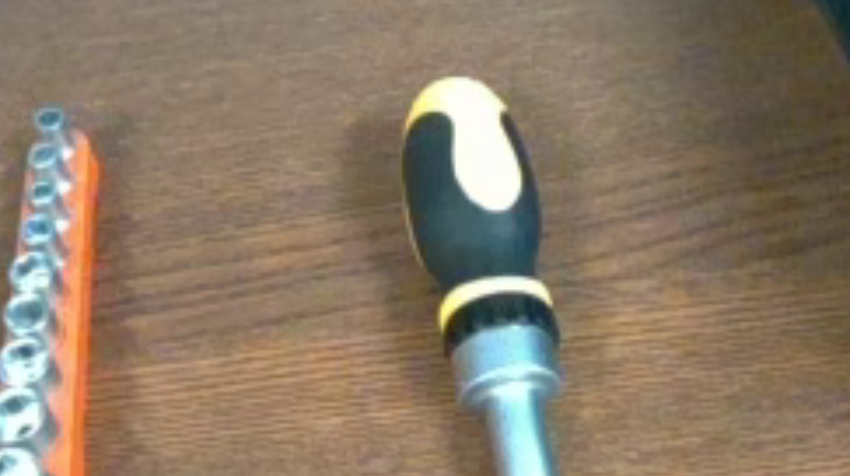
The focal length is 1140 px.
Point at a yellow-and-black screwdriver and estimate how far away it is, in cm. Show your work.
Position in the image: (470, 187)
Opposite edges: (443, 330), (550, 313)
Span in the image = √((550 − 443)² + (330 − 313)²) = 108 px
Actual span ≈ 2.3 cm
Distance = focal length × actual span ÷ span in the image = 1140 × 2.3 ÷ 108 = 24.3 cm
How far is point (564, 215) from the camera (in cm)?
27.9
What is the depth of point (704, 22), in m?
0.313
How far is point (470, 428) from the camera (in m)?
0.248
